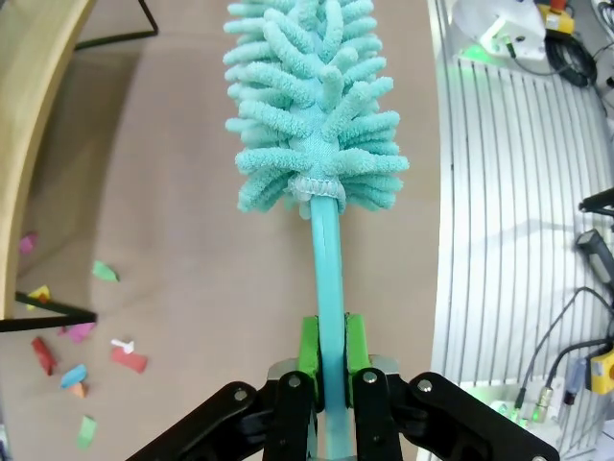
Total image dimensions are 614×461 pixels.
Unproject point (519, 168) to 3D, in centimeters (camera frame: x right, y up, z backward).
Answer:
(38.1, 12.2, -54.4)

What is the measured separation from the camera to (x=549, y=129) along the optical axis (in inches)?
21.95

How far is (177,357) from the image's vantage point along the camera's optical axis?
355 mm

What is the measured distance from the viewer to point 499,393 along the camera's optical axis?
46.9cm

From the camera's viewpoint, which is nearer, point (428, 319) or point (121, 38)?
point (428, 319)

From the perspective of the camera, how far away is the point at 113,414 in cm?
34.2

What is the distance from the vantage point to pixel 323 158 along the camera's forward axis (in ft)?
0.437

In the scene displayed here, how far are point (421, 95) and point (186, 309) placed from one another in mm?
384

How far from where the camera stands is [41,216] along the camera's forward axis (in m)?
0.378

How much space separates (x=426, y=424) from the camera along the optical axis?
3.60 inches

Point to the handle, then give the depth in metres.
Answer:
(326, 279), 0.125 metres

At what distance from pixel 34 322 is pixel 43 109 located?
194 mm

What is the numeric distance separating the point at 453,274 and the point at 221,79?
443 mm

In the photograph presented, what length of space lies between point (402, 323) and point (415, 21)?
41.6 centimetres

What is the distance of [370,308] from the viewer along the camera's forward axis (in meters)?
0.366

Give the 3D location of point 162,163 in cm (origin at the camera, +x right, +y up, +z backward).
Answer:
(-17.6, 8.7, -38.8)

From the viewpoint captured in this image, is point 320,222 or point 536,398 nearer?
point 320,222

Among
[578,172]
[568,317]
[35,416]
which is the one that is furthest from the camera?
[578,172]
